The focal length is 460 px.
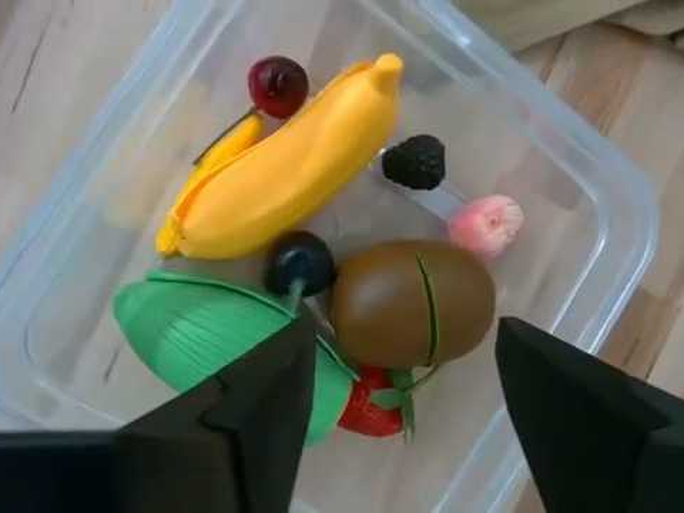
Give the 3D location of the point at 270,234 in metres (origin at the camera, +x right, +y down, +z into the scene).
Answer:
(-0.026, -0.008, 0.175)

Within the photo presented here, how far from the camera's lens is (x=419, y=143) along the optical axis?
0.193m

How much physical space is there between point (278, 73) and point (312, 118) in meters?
0.027

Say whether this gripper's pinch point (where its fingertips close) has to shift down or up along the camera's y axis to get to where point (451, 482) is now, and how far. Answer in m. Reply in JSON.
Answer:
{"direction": "down", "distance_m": 0.094}

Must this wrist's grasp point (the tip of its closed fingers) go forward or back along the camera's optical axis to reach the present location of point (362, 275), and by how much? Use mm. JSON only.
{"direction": "forward", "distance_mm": 64}

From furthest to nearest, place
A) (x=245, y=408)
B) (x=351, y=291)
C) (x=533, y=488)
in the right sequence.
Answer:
(x=533, y=488)
(x=351, y=291)
(x=245, y=408)

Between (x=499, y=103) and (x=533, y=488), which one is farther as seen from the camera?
(x=533, y=488)

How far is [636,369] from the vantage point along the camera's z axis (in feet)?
0.790

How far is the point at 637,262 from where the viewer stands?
9.22 inches

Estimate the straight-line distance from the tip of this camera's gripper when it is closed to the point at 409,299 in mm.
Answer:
60

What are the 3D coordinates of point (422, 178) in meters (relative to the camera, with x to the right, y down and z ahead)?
(0.034, -0.033, 0.193)

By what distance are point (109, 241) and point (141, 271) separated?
0.056 feet

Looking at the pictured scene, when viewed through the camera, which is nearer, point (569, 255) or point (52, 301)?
point (52, 301)

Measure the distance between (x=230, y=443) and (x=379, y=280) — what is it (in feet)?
0.385

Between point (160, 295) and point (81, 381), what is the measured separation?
0.210 ft

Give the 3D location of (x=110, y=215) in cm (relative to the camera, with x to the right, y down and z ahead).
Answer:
(-9.2, -1.6, 19.1)

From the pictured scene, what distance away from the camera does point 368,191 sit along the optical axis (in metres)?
0.206

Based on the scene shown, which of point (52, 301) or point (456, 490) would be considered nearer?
point (52, 301)

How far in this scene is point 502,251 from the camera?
0.220 metres

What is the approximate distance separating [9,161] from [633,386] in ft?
0.701

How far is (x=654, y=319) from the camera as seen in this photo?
23.9 cm

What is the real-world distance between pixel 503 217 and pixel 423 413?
102 millimetres

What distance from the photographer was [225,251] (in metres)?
0.174

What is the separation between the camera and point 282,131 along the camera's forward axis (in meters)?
0.170

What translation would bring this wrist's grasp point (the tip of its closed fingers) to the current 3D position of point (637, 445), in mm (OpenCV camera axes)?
(21, 5, -51)

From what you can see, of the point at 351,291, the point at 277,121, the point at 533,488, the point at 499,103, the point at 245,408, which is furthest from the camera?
the point at 533,488

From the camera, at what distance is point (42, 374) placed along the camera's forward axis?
0.633ft
